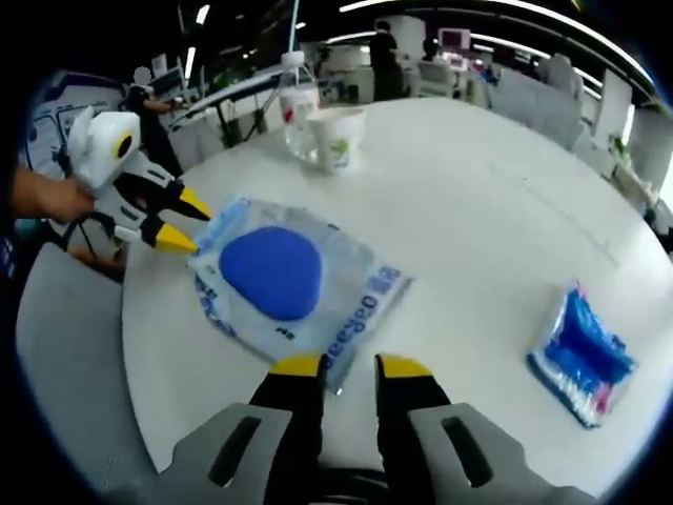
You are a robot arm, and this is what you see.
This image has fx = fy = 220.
Can you tell me which is farther away, the surface at (x=278, y=360) or the cup seen at (x=338, y=136)?
The cup seen at (x=338, y=136)
camera to the surface at (x=451, y=325) distance pls
Measure in cm.
Approx. 14.4 cm
Could you estimate how far the surface at (x=359, y=338) is from the camera in cm?
Approx. 13.2 cm
How far from the camera would you say the surface at (x=251, y=320) is in cm?
Approx. 15.0 cm
Is the surface at (x=259, y=428) in front of the surface at (x=476, y=312), as seen from the camera?
Yep
depth of the surface at (x=485, y=282)
Measure in cm.
Approx. 16.3 cm
Tell me the distance between the surface at (x=359, y=338) and the cup seen at (x=338, y=136). Measure in cm.
Approx. 21.6 cm
